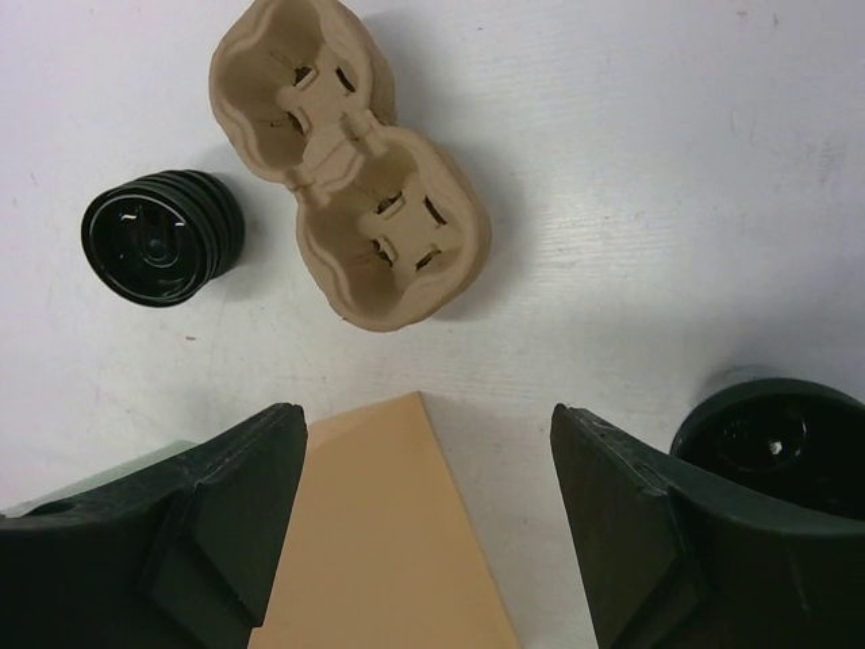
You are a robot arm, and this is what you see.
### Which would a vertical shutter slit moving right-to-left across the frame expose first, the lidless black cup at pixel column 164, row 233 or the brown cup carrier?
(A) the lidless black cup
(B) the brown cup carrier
B

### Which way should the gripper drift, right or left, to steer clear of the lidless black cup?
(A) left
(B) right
B

